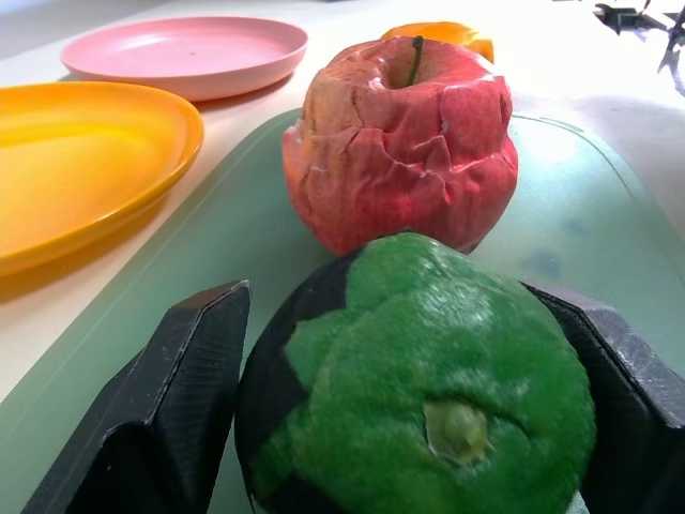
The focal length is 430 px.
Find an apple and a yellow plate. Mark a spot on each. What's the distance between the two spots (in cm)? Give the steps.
Apple: at (398, 145), depth ≈ 11.0 cm
Yellow plate: at (93, 150), depth ≈ 23.5 cm
Difference across the image ≈ 15.7 cm
Depth difference = 23.5 − 11.0 = 12.5 cm
Total distance = √(difference across the image² + depth difference²) = √(15.7² + 12.5²) = 20.1 cm
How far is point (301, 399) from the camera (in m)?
0.06
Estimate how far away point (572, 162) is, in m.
0.22
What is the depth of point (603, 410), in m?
0.07
